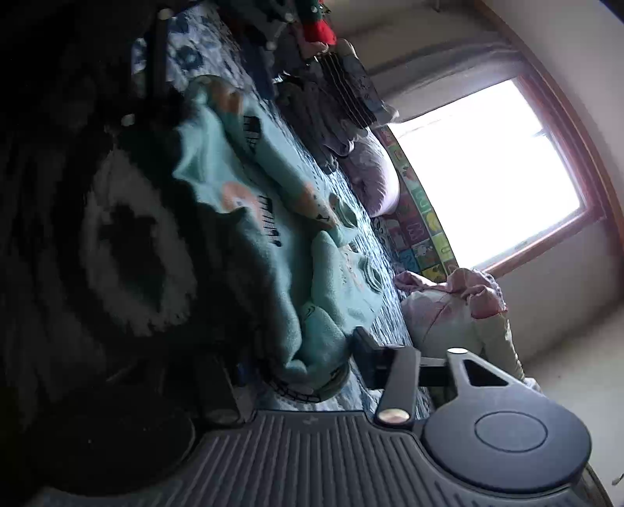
- Can you tell me which is farther away, pixel x=147, y=303 or pixel x=553, y=190? Answer in a sentence.
- Of pixel x=147, y=303 and pixel x=553, y=190, the one farther from the camera is pixel x=553, y=190.
- Can you tell me which is farther away, pixel x=380, y=176 or pixel x=435, y=313? Answer in a sentence.
- Of pixel x=380, y=176 and pixel x=435, y=313, the one farther from the camera is pixel x=380, y=176.
- Can you tell me which is farther away, pixel x=89, y=265 or pixel x=299, y=98? Answer in a sentence.
- Of pixel x=89, y=265 and pixel x=299, y=98, the one farther from the camera is pixel x=299, y=98.
- Between pixel x=89, y=265 and pixel x=553, y=190, what's the distance, in centimetres? A rough figure will do. Answer in a sentence.
- The distance from pixel x=89, y=265 to pixel x=553, y=190 is 249 cm.
